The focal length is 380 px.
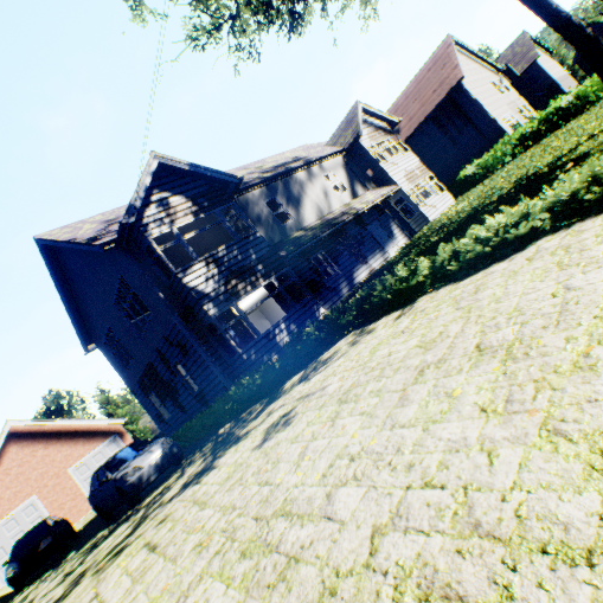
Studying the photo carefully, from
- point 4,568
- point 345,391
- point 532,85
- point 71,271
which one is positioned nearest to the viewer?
point 345,391

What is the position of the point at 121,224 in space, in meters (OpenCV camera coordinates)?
(-5.78, -2.47, 11.83)

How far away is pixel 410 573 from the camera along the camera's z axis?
2298 mm

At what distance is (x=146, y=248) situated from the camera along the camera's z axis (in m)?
13.1

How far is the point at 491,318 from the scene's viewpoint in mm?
4895

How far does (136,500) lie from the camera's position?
10921mm

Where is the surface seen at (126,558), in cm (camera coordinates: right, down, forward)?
(-262, 381, 563)

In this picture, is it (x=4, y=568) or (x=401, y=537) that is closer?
(x=401, y=537)

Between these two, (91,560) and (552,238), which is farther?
(91,560)

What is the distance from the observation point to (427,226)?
826 inches

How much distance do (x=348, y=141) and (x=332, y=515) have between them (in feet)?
73.9

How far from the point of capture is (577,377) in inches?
114

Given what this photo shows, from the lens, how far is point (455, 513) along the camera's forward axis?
2.48m

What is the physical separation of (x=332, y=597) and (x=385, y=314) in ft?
23.1

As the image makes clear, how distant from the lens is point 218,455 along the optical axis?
7780 mm

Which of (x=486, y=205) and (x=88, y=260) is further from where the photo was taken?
(x=88, y=260)

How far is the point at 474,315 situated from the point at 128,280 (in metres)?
12.5

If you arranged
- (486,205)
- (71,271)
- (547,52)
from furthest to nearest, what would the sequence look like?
1. (547,52)
2. (71,271)
3. (486,205)

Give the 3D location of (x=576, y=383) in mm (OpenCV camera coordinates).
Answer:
(1981, 587, 2846)

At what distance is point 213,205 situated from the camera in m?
14.8

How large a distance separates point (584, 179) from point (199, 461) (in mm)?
9514

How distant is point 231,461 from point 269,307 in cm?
1987

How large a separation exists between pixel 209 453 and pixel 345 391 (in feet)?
16.2
